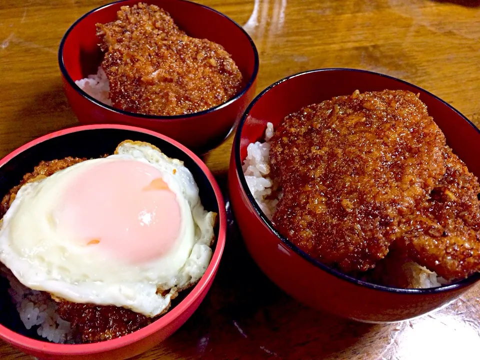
Distance, the sauce-glazed pork cutlet seen at <354, 174> to the egg yolk seen at <122, 211> in centimetres?
Answer:
The sauce-glazed pork cutlet seen at <354, 174> and the egg yolk seen at <122, 211> sit about 10.4cm from each other.
Grasp planning: width of the egg yolk seen at <122, 211> in centimetres?
Answer:
Width-wise, the egg yolk seen at <122, 211> comes in at 5.2cm.
The sauce-glazed pork cutlet seen at <354, 174>: how wide in centimetres?
Answer:
The real width of the sauce-glazed pork cutlet seen at <354, 174> is roughly 8.6cm.
